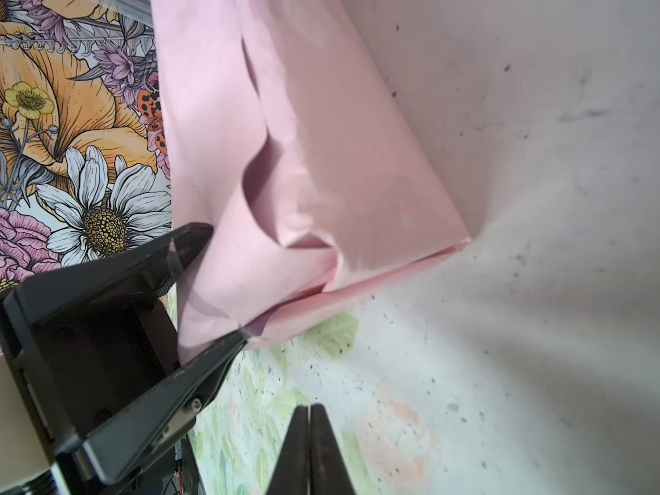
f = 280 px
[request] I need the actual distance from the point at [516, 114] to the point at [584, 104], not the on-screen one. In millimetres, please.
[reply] Best guess: 16 mm.
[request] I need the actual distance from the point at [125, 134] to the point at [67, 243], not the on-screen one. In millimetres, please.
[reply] Best guess: 255 mm.
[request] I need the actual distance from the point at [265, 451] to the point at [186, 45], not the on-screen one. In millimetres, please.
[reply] Best guess: 264 mm.
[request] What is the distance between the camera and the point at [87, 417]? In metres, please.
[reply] About 0.106 m.
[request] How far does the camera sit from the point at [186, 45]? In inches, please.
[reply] Roughly 4.2 in from the viewpoint.
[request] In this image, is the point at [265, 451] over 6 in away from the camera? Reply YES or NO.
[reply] YES.
